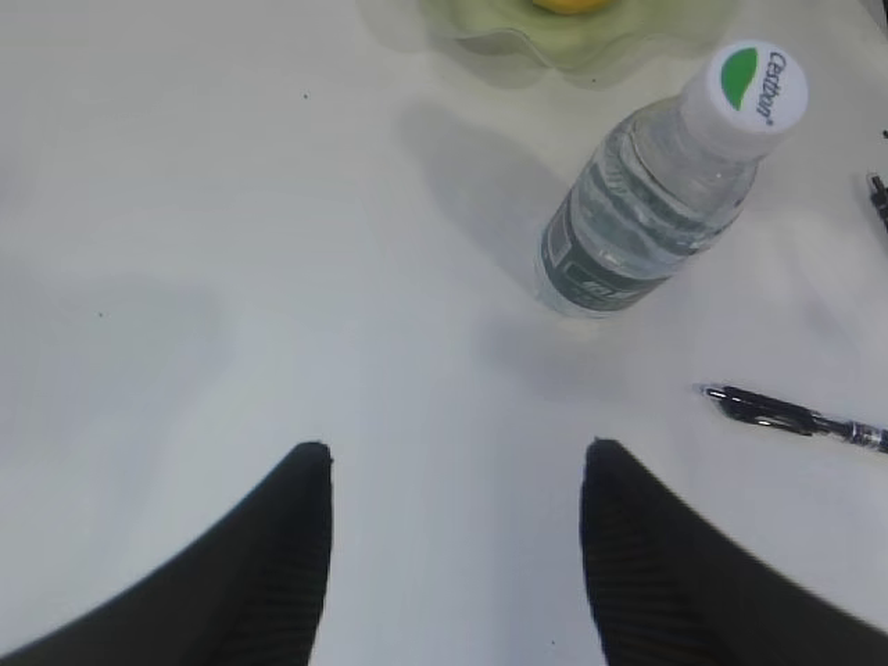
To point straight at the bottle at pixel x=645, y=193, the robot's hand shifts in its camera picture up.
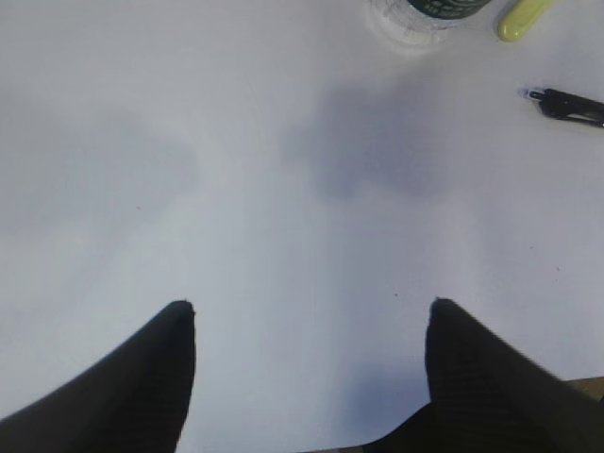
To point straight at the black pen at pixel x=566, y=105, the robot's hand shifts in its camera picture up.
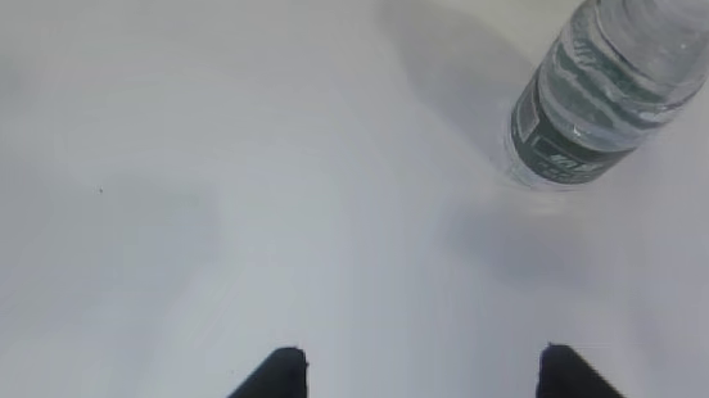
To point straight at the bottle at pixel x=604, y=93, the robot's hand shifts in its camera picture up.
